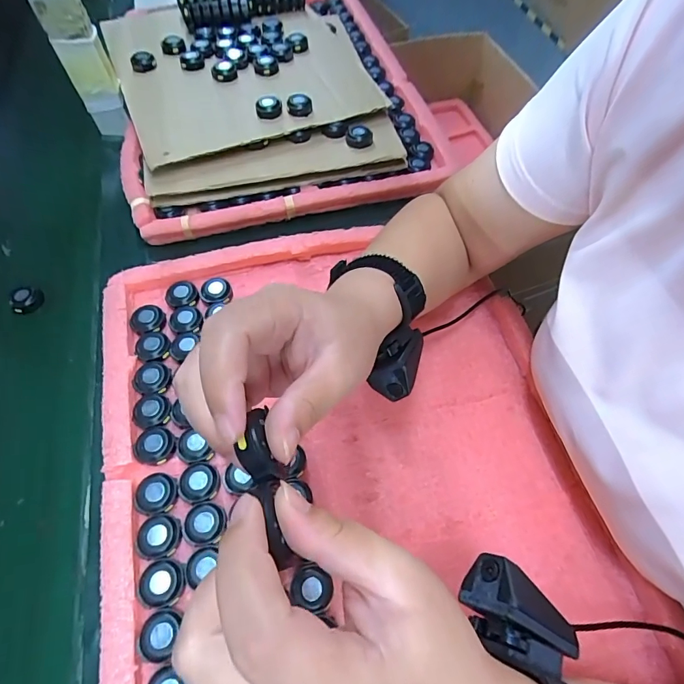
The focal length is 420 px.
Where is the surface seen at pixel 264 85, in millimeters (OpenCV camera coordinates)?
(-99, -326, 538)

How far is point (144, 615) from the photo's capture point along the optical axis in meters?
0.277

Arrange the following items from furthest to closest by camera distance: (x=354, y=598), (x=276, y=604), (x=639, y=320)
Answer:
(x=639, y=320)
(x=354, y=598)
(x=276, y=604)

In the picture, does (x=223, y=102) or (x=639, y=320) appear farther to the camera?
(x=223, y=102)

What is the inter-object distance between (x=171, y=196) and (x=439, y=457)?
385mm

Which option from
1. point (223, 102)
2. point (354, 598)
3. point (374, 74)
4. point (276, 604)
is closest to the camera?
point (276, 604)

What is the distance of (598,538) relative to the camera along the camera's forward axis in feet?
1.053

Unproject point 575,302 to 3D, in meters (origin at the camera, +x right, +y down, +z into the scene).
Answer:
(0.162, -0.027, 0.293)

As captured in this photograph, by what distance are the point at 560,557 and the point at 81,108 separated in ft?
2.248

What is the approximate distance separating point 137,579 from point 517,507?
282 millimetres

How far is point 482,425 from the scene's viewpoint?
366 mm

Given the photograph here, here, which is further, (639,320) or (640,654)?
(640,654)

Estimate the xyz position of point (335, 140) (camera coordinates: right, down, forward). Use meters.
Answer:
(-0.007, -0.241, 0.506)

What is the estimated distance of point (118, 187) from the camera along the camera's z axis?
498mm

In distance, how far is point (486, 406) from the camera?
37.5cm

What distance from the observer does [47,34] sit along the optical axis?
44.4cm

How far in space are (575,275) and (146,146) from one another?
43.8 cm

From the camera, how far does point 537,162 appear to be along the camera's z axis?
279 mm

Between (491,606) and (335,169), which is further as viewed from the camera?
(335,169)

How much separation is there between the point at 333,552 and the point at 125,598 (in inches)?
8.46

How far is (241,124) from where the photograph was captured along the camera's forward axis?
0.496m

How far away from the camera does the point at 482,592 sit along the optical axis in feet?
0.705

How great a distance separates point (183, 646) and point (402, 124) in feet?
1.936
